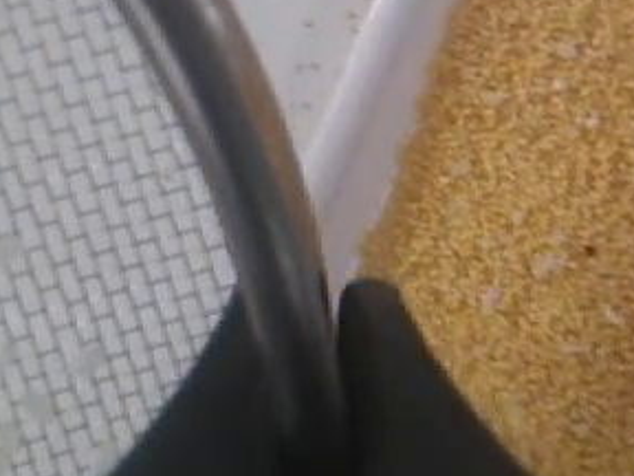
Q1. Depth to the point at (505, 267), please. Roughly is fine.
A1. 0.22 meters

Q2. What distance separates the point at (562, 159) from the camera? Roughly is fine.
A2. 0.21 meters

Q3. The point at (403, 247) is how far from the camera? Roughly is fine.
A3. 0.22 meters

Q4. Say the depth of the point at (368, 23). Roughly is fine.
A4. 0.22 meters

Q5. Is the point at (381, 296) more distant from the camera than 0.3 meters?
A5. no

Q6. What's the camera depth reading for the point at (410, 146)? Roughly is fine.
A6. 0.22 meters

Q7. Taking depth into account, what's the distance between the point at (368, 23) and the point at (562, 159)? Roughly is fine.
A7. 0.05 meters

Q8. Give me the range from the camera to the point at (170, 459). Roughly is fine.
A8. 0.09 meters

